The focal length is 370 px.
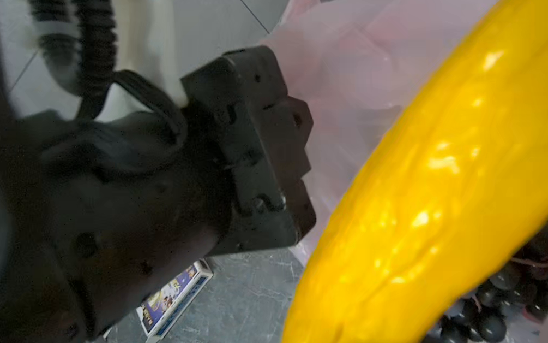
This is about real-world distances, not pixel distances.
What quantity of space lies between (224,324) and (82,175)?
310mm

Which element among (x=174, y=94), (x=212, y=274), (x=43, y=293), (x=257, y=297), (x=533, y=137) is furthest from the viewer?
(x=212, y=274)

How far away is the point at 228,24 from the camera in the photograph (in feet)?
1.727

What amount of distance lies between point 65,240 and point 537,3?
108 millimetres

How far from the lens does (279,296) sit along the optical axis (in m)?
0.357

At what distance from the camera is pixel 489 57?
45 millimetres

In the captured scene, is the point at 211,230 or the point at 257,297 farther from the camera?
the point at 257,297

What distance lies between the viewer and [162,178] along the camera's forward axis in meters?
0.123

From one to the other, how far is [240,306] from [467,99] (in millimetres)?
365

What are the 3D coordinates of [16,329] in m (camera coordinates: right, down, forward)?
(-0.055, 0.033, 0.091)

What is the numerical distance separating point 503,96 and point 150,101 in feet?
0.367

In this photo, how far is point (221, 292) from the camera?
400mm

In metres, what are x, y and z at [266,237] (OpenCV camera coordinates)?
(-0.002, 0.023, 0.139)

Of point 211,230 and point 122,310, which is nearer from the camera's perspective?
point 122,310

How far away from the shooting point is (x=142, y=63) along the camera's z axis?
0.139m

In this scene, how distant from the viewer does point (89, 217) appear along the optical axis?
0.106m

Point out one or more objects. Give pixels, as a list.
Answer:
- glossy yellow banana (484, 187)

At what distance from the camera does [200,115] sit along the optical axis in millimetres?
138
